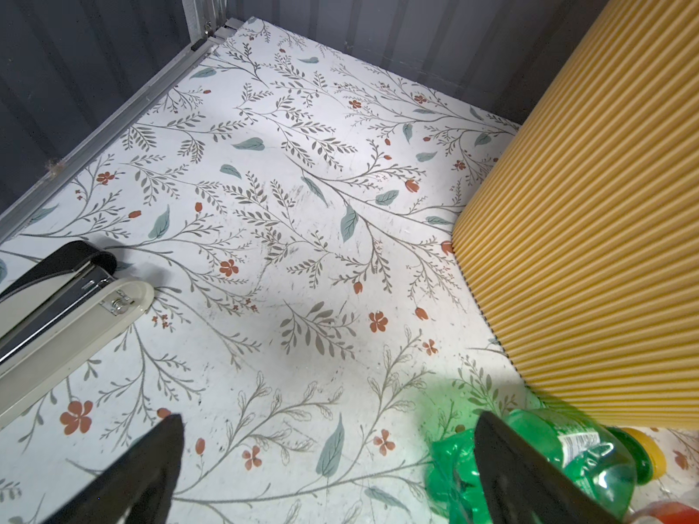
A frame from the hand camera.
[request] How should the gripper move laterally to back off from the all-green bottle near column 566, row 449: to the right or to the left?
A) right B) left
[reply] B
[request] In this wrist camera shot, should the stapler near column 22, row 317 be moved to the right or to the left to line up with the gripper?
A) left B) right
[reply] B
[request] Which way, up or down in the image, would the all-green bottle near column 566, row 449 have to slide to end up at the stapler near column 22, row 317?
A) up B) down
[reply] A
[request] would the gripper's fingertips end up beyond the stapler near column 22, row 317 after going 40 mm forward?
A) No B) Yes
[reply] A
